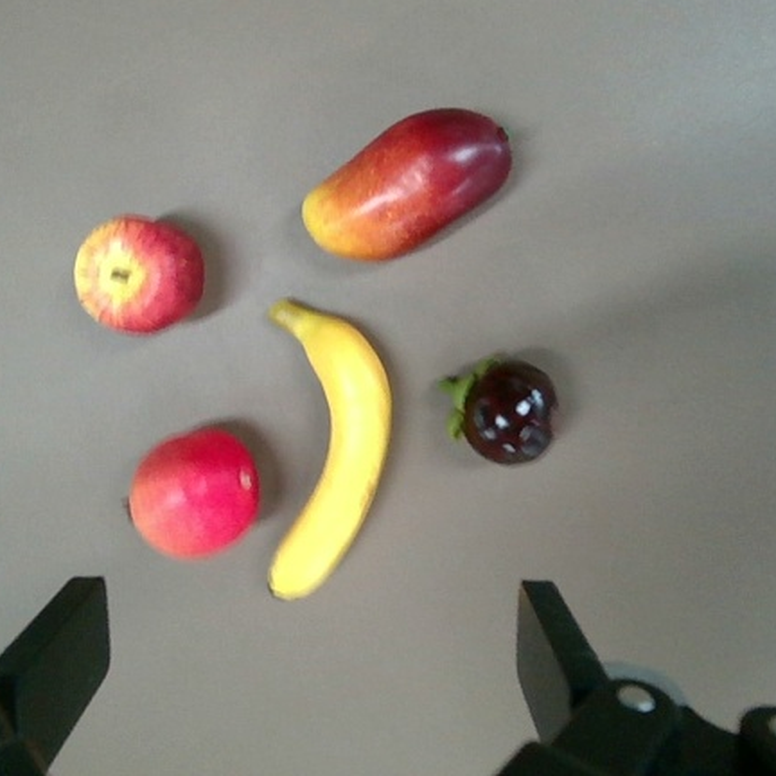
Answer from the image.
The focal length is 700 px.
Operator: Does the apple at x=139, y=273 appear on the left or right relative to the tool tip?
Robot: left
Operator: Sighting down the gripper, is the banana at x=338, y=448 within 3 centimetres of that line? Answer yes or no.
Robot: yes
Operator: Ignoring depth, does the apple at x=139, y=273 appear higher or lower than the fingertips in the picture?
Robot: higher
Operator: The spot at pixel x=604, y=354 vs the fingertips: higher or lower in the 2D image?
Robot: higher
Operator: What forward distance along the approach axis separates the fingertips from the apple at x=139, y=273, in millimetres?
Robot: 235
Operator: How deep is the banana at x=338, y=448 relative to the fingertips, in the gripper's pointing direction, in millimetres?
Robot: 254
